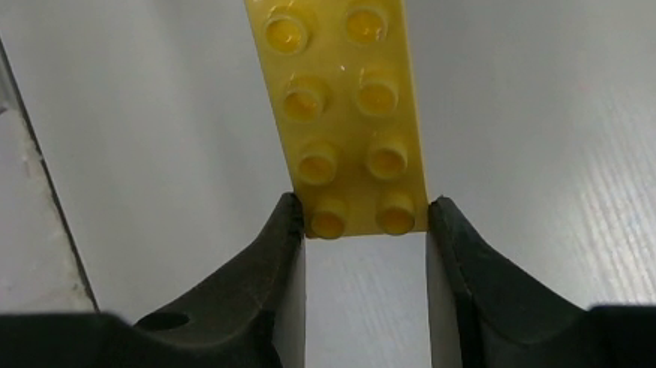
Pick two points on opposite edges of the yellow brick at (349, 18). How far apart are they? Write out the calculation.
True size ≈ 3.1 cm
Opposite edges: (253, 33), (403, 10)
Size in pixels = √((403 − 253)² + (33 − 10)²) = 152 px
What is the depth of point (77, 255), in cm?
38.5
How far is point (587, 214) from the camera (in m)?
0.298
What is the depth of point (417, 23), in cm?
31.7
